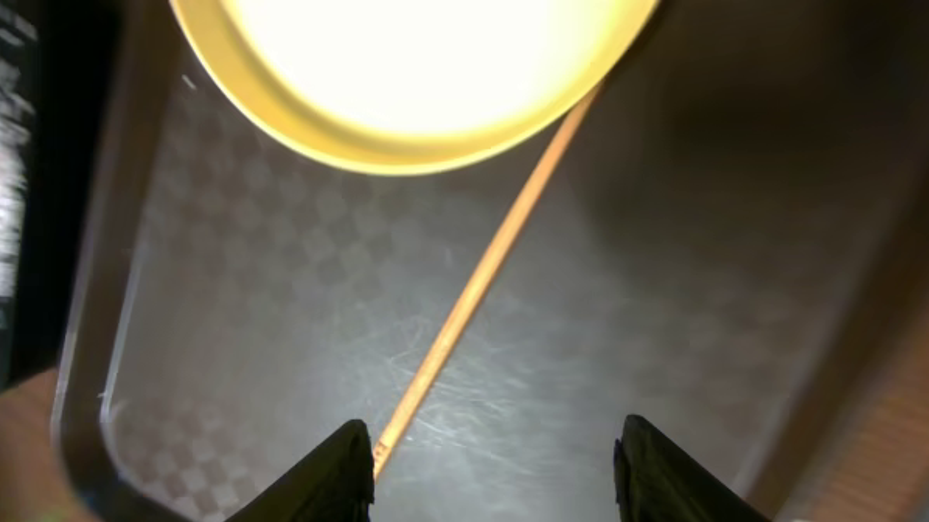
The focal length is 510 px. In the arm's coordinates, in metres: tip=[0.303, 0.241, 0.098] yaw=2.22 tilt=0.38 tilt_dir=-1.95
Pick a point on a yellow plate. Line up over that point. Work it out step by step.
Yellow plate: at (400, 86)
Where the gripper would land: (541, 339)
Error right in the picture ≈ -0.056 m
Error up in the picture ≈ 0.097 m
Picture right, in the arm's axes = (cos(yaw), sin(yaw)) = (cos(2.22), sin(2.22)) = (-0.605, 0.797)
Picture up, in the arm's axes = (-sin(yaw), cos(yaw)) = (-0.797, -0.605)
Move = error right × picture right + error up × picture up = -0.056 × (-0.605, 0.797) + 0.097 × (-0.797, -0.605) = (-0.043, -0.103) m
Goal = tip + move = (0.303, 0.241) + (-0.043, -0.103) = (0.260, 0.138) m
Distance to move = √((-0.043)² + (-0.103)²) = 0.112 m
Lined up before moving (within 0.02 m)? 0.112 ≥ 0.02, so no
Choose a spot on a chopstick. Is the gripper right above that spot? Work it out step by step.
Chopstick: at (485, 271)
Where the gripper would land: (541, 339)
Error right in the picture ≈ -0.022 m
Error up in the picture ≈ 0.027 m
Picture right, in the arm's axes = (cos(yaw), sin(yaw)) = (cos(2.22), sin(2.22)) = (-0.605, 0.797)
Picture up, in the arm's axes = (-sin(yaw), cos(yaw)) = (-0.797, -0.605)
Move = error right × picture right + error up × picture up = -0.022 × (-0.605, 0.797) + 0.027 × (-0.797, -0.605) = (-0.008, -0.034) m
Goal = tip + move = (0.303, 0.241) + (-0.008, -0.034) = (0.295, 0.207) m
Distance to move = √((-0.008)² + (-0.034)²) = 0.035 m
Lined up (within 0.02 m)? 0.035 ≥ 0.02, so no
